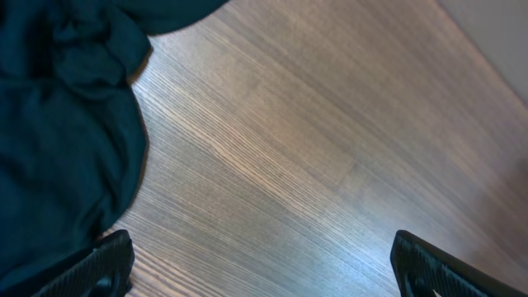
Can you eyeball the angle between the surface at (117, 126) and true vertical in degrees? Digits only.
83

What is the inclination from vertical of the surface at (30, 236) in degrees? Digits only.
74

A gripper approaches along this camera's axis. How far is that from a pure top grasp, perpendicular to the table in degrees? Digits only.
18

